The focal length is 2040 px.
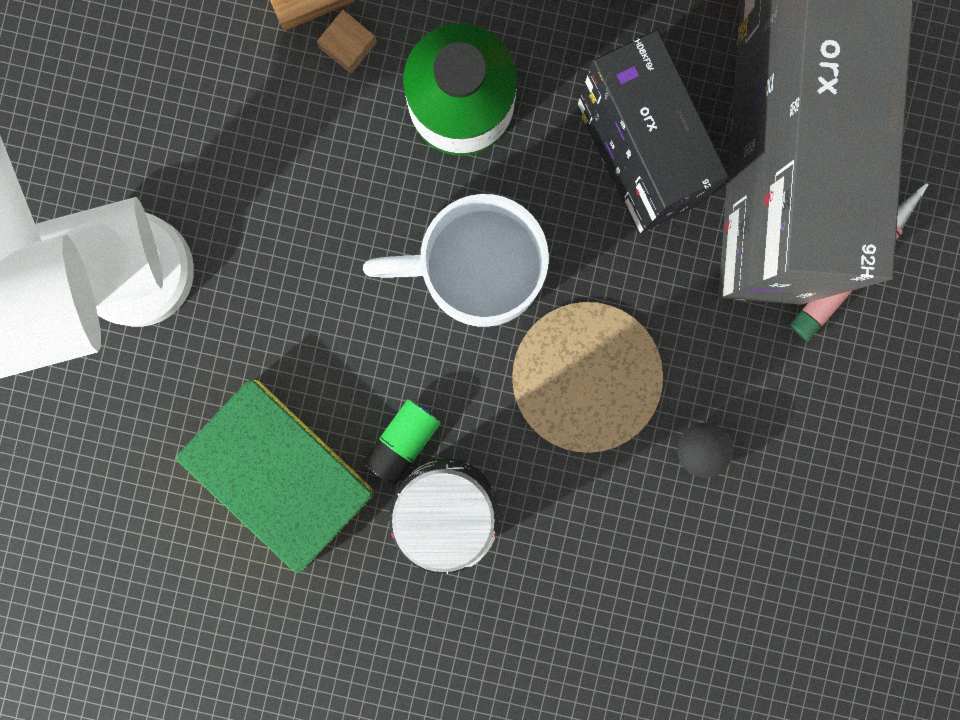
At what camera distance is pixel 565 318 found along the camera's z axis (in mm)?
1303

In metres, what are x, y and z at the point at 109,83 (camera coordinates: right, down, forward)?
(-0.238, -0.178, 1.310)

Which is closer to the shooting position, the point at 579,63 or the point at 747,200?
the point at 747,200

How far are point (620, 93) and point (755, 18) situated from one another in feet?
0.48

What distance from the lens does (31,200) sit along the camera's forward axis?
1.31 meters

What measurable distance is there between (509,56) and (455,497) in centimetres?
26.4

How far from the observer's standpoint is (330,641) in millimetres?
1304

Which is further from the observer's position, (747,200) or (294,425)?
(294,425)

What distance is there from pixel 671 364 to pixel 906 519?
0.591 feet

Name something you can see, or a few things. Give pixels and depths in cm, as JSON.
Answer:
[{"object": "jar", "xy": [444, 516], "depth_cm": 117.0}, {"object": "bottle", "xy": [460, 88], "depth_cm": 116.9}]

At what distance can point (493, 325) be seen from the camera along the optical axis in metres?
1.30

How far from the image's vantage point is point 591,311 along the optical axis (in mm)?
1303

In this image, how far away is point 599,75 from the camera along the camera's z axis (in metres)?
1.13

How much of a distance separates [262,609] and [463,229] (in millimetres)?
275

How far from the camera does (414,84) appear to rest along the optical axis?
1203 millimetres

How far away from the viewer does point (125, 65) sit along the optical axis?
4.297 ft

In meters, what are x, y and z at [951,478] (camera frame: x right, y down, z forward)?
(0.302, 0.076, 1.306)
